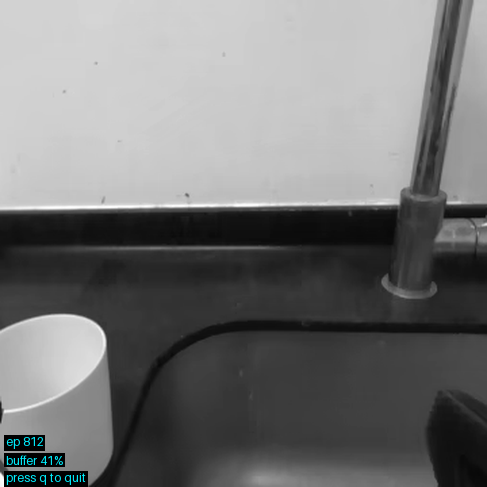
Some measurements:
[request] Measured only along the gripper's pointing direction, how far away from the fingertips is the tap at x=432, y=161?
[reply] Around 282 millimetres.
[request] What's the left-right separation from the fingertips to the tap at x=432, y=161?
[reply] Right by 172 millimetres.
